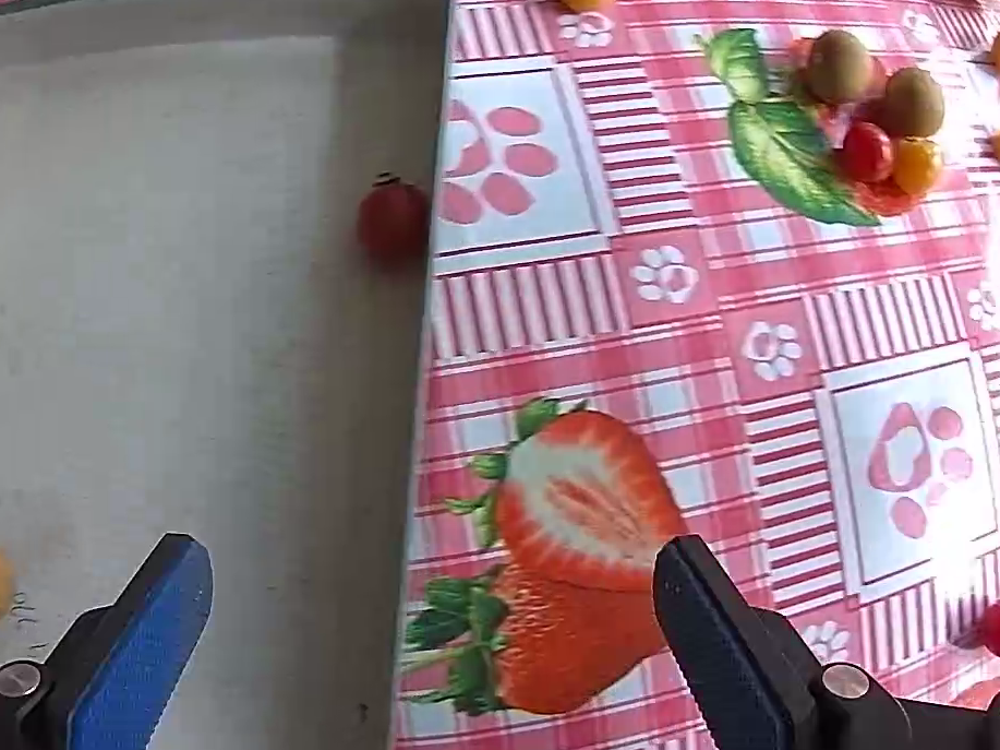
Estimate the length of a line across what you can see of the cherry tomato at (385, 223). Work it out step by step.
True size ≈ 2.1 cm
Edges: (357, 220), (429, 228)
Apparent size = sqrt((429 - 357)^2 + (228 - 220)^2) = 72 px
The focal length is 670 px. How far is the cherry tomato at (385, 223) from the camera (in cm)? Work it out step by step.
Depth = focal length * true size / apparent size = 670 * 2.1 / 72 = 19.5 cm
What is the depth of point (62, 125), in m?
0.216
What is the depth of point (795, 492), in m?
0.179
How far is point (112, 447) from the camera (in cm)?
18.9
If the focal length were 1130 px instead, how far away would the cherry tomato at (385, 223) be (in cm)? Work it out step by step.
Depth = focal length * true size / apparent size = 1130 * 2.1 / 72 = 33.0 cm
